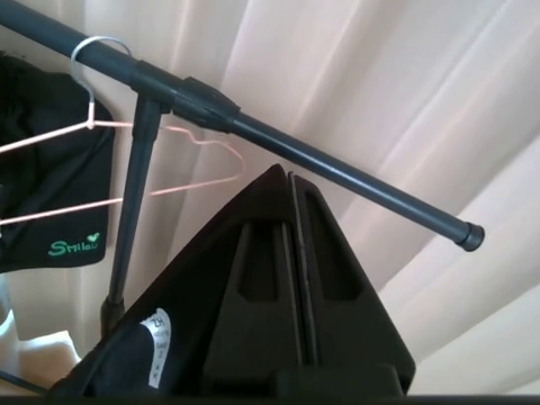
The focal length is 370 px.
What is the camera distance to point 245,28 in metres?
0.435

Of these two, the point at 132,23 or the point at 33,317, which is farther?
the point at 33,317

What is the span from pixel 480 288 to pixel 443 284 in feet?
0.187

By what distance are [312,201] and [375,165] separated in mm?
432

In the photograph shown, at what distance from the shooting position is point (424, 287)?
2.105ft

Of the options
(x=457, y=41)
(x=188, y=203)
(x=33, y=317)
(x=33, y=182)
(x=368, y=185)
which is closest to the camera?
(x=368, y=185)

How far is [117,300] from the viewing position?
19.80 inches

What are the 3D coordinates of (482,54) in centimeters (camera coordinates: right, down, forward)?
(23.5, -16.4, 40.9)

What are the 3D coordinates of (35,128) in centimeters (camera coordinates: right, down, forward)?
(-29.9, -9.4, 45.2)

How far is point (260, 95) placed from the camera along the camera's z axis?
512 millimetres

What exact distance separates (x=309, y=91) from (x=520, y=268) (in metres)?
0.419

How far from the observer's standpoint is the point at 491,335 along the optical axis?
2.220 ft

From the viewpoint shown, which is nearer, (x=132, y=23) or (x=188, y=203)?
(x=132, y=23)

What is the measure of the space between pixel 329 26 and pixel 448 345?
634 mm

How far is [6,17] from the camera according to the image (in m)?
0.278

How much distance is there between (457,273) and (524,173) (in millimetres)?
203

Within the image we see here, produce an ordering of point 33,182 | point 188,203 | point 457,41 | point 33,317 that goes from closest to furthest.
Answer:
1. point 457,41
2. point 33,182
3. point 188,203
4. point 33,317

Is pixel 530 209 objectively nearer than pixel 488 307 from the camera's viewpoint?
Yes

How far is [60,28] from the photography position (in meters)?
0.282

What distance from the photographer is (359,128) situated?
0.510m

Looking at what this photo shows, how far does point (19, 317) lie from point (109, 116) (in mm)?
834

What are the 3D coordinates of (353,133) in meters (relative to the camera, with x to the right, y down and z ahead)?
(0.117, -0.097, 0.517)

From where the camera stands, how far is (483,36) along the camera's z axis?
0.396 m
